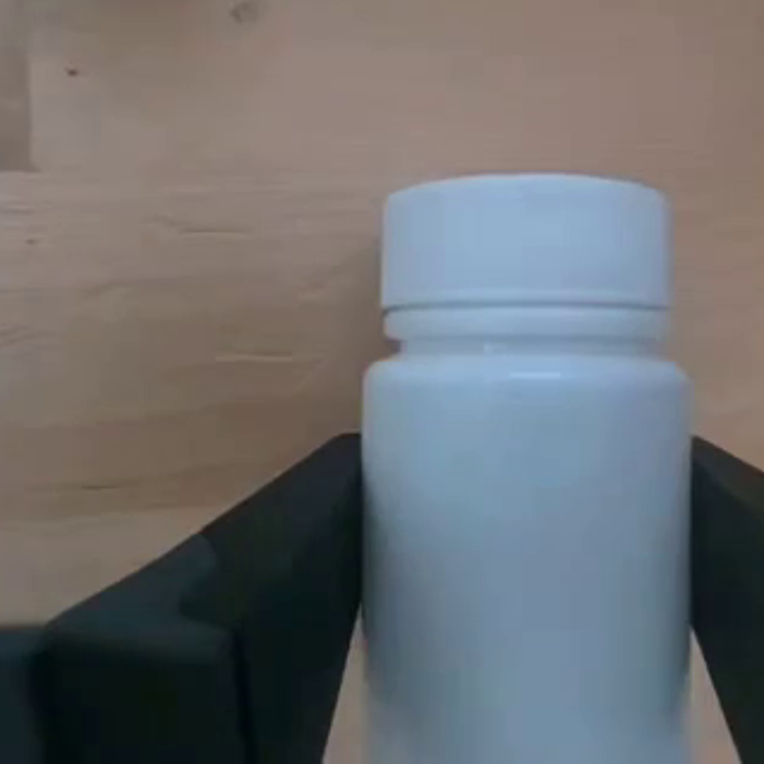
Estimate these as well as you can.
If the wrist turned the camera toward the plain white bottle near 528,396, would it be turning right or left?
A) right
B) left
A)
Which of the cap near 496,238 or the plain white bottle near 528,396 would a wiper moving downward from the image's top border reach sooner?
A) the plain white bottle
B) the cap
B)
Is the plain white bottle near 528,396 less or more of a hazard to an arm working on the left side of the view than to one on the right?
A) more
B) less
B)
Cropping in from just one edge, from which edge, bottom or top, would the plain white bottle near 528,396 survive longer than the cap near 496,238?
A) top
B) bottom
A)
